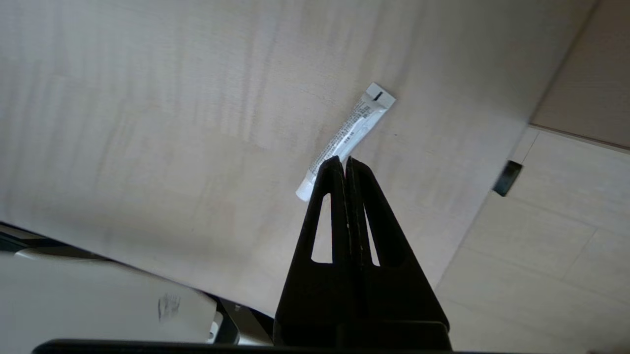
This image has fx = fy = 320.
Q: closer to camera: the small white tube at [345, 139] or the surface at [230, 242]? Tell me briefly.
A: the small white tube at [345, 139]
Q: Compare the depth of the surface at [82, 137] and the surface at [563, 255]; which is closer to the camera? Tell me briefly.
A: Closer: the surface at [82, 137]
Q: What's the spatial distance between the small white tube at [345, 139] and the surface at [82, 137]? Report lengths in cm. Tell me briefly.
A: My estimate is 16.4 cm.
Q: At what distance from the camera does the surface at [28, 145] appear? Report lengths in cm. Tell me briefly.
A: 20.2 cm.
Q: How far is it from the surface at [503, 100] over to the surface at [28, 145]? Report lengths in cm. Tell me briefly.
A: I'd say 28.9 cm.
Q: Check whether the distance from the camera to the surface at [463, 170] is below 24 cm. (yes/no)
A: Yes.
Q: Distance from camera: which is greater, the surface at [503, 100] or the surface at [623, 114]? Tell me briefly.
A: That's the surface at [503, 100].
